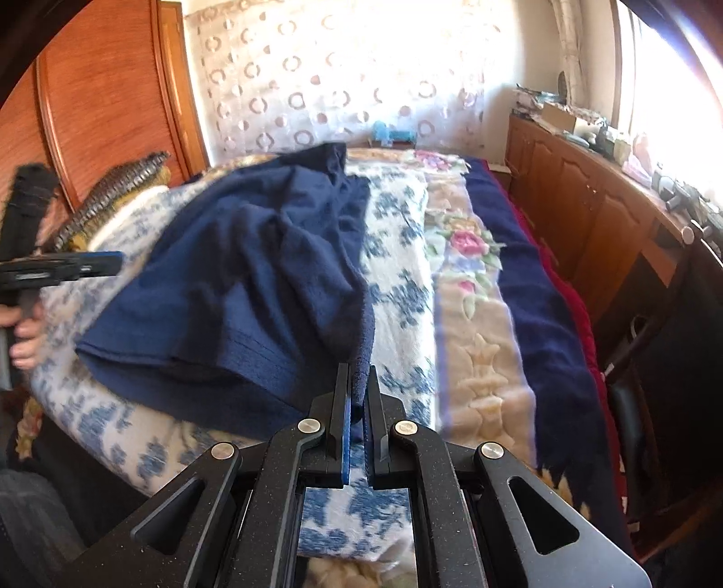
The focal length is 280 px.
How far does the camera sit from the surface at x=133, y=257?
29.7 centimetres

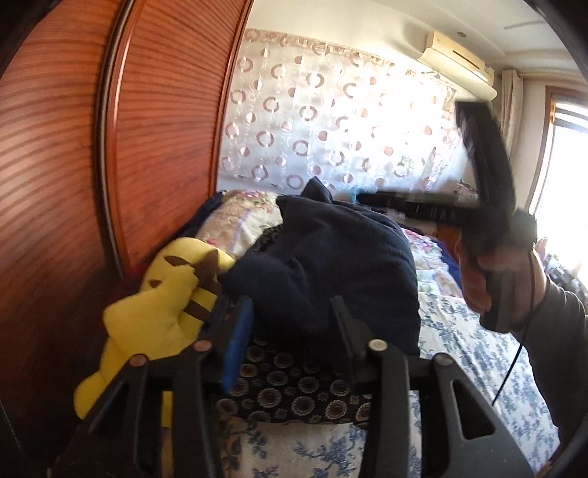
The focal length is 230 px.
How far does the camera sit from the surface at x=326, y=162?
190.4 centimetres

